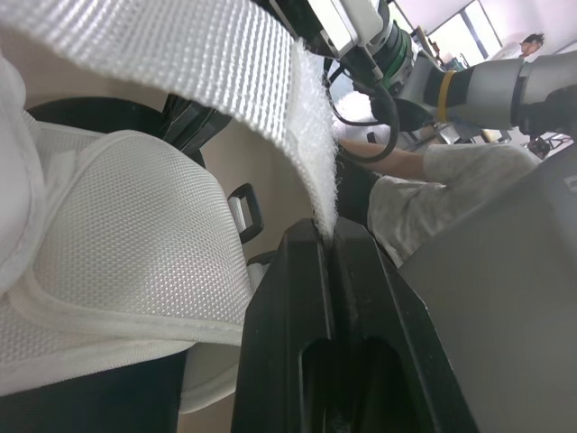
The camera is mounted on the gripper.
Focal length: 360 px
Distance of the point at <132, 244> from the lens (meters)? 0.109 meters
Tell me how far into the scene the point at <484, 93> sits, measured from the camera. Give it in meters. 0.325 meters
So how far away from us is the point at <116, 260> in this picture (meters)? 0.105 meters
